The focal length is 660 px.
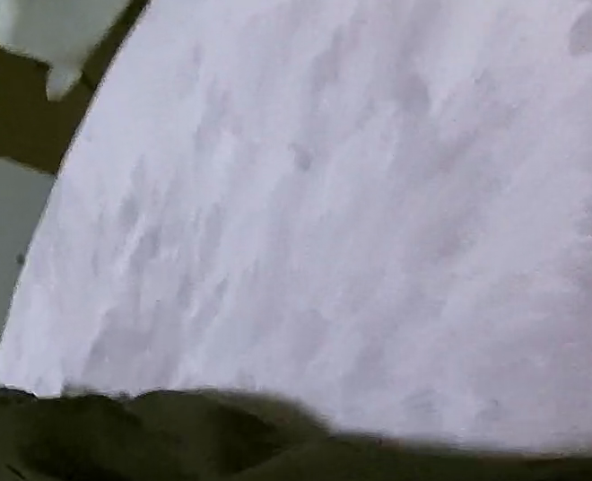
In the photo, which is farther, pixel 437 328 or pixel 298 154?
pixel 298 154

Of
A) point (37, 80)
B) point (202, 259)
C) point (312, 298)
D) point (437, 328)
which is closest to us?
point (437, 328)

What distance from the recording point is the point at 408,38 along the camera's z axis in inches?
8.60

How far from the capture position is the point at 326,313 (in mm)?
200

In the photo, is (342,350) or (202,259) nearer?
(342,350)

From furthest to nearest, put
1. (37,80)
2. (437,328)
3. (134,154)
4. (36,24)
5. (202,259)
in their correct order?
(37,80) > (36,24) > (134,154) > (202,259) > (437,328)

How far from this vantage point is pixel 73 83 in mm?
1289

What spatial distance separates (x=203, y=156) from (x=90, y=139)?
20.7 centimetres

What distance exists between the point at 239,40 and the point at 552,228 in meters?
0.22

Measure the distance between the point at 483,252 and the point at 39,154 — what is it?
1371mm

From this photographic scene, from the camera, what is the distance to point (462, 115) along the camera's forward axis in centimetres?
18.5

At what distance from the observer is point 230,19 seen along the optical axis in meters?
0.35

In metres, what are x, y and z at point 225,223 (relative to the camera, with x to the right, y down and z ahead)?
(-0.028, -0.007, 0.268)

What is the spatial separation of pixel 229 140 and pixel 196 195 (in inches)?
1.14

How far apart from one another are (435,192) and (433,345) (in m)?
0.04

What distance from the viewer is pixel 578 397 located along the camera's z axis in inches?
4.92

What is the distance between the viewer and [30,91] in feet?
4.44

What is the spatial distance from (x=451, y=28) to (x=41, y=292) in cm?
35.1

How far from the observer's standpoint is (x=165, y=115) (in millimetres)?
370

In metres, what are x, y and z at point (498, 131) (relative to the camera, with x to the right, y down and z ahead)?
(0.054, -0.031, 0.172)

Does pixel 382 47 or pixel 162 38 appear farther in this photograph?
pixel 162 38

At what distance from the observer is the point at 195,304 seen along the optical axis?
266 mm

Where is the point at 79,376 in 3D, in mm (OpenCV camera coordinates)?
(-118, 71, 343)
